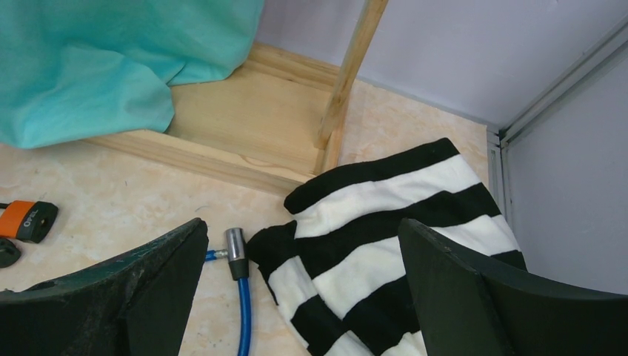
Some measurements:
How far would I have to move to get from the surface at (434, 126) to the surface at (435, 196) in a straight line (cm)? About 17.5cm.
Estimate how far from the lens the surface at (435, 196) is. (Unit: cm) About 47.2cm.
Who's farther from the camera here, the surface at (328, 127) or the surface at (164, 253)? The surface at (328, 127).
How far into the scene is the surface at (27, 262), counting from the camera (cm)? About 34.9cm.
